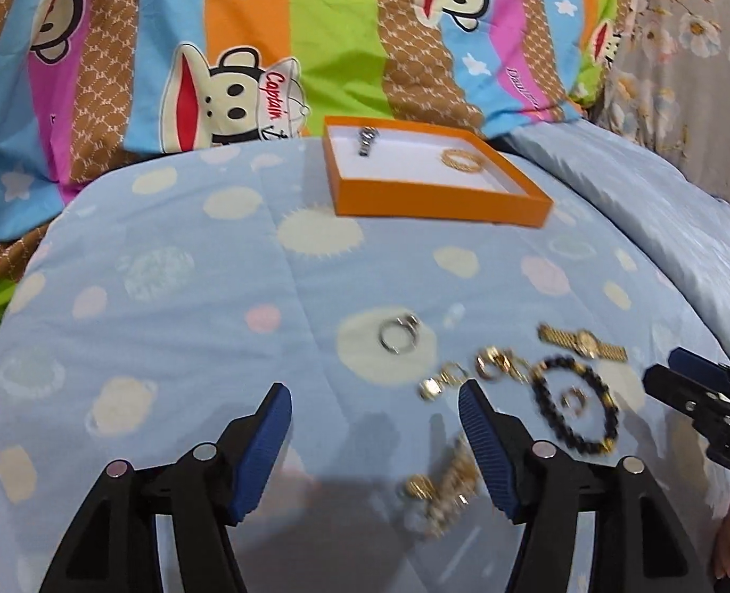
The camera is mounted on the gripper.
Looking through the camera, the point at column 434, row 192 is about 246mm away.
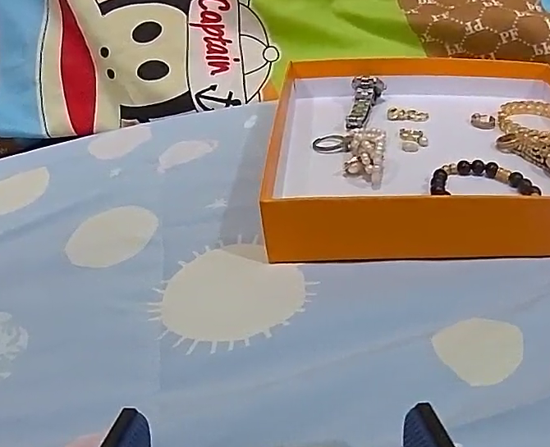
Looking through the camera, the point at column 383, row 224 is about 203mm away.
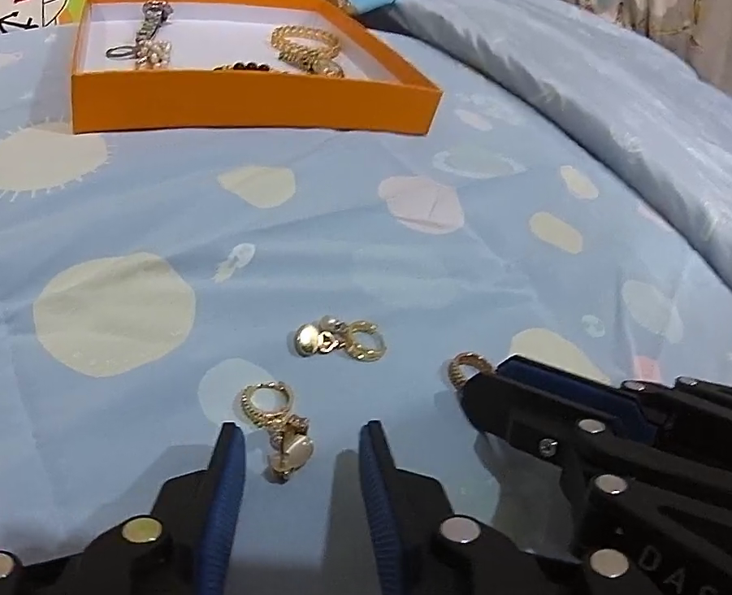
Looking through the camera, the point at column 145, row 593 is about 62mm away.
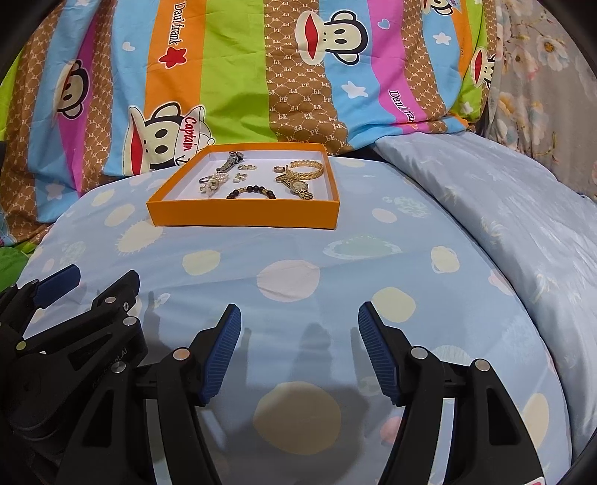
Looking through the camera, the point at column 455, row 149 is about 388mm away.
